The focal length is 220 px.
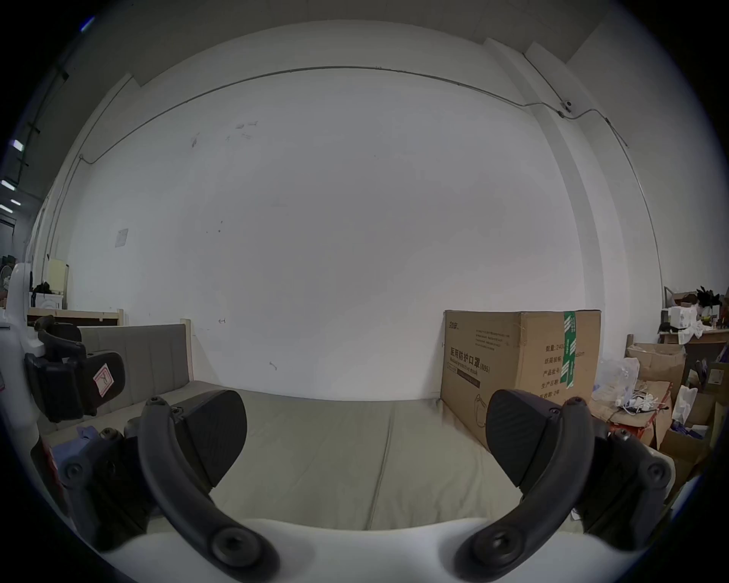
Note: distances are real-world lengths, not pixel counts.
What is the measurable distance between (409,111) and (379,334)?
1.582 metres

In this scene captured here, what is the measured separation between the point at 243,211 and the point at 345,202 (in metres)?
0.627

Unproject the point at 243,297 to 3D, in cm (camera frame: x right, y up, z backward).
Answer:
(-67.1, -3.4, -108.3)

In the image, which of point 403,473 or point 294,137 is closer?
point 403,473

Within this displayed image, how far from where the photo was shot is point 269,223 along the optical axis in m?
1.119

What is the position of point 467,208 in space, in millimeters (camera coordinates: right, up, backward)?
(634, 506, -1161)

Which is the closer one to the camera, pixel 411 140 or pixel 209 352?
pixel 209 352

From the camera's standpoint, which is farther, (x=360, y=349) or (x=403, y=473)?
(x=360, y=349)

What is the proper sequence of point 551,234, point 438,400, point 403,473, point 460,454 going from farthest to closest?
point 551,234 → point 438,400 → point 460,454 → point 403,473

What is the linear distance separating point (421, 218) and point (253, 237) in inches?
38.11

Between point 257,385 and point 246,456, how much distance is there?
0.609 meters

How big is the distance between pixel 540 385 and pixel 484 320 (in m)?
0.324

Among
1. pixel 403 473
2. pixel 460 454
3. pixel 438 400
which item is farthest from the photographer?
pixel 438 400

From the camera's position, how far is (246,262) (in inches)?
43.21

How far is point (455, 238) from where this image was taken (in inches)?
45.28

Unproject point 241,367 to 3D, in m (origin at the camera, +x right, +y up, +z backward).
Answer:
(-0.696, -0.429, -1.050)

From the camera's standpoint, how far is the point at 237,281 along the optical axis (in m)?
1.088

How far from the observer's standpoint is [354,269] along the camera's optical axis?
112.1 cm

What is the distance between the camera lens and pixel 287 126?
1.175 metres

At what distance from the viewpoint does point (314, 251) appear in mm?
1119

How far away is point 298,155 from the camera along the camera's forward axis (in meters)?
1.157

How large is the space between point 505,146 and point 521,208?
550 millimetres

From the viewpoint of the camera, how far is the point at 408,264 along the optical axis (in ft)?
3.721
